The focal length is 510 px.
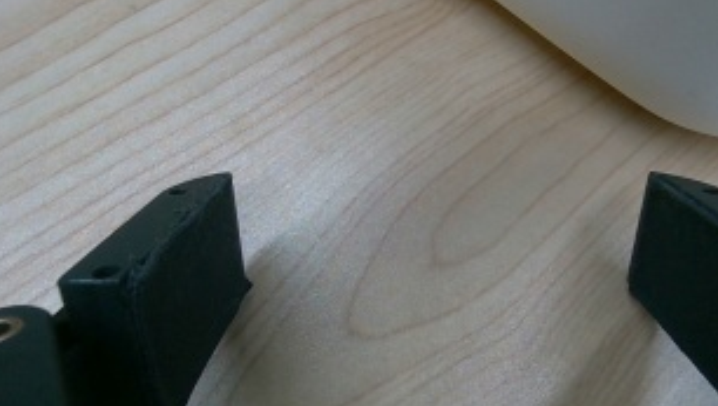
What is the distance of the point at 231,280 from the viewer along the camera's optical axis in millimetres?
90

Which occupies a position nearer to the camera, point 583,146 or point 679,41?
point 679,41

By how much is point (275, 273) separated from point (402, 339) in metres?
0.030

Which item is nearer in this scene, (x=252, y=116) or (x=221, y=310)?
(x=221, y=310)

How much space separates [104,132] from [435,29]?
0.086 meters

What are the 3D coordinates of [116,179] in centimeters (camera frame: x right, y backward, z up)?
(-5.5, -12.1, 0.5)

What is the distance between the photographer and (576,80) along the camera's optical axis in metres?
0.128

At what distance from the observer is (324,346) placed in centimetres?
10.3

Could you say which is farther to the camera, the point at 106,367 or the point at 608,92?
the point at 608,92

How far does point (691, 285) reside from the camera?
7.8 centimetres

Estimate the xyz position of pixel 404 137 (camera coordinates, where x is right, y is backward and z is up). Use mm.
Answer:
(11, -123, 16)

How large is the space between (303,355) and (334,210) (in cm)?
3.2

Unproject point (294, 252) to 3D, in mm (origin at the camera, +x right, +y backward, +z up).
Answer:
(-14, -112, -11)

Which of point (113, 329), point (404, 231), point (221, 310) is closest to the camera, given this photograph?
point (113, 329)

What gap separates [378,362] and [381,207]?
34mm

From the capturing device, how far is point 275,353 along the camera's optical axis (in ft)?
0.337

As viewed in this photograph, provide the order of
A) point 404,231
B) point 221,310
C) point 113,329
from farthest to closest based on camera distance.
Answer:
1. point 404,231
2. point 221,310
3. point 113,329

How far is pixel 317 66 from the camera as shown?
0.133 meters

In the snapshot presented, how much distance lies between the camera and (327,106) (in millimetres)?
127

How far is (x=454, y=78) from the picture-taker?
12.9 centimetres

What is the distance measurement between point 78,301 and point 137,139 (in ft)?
0.224

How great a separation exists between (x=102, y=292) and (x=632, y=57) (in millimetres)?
108

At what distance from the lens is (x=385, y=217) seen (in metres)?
0.114
